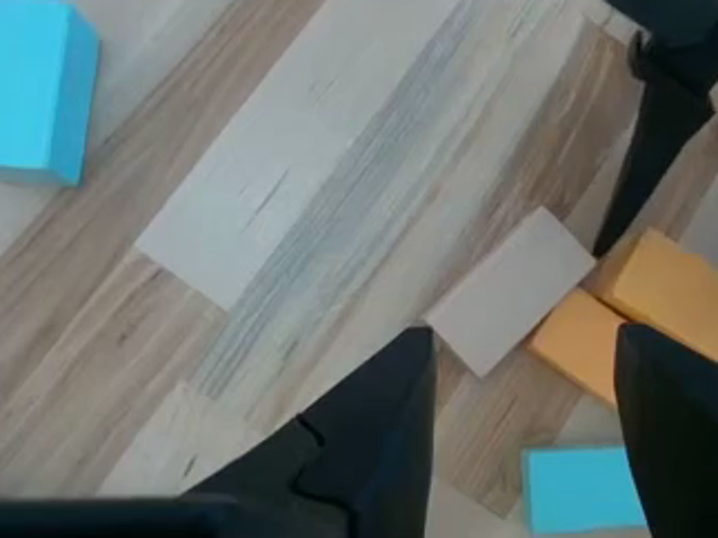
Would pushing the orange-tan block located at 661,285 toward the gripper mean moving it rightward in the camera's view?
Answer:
no
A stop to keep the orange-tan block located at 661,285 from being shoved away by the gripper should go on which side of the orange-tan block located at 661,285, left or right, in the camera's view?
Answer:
right
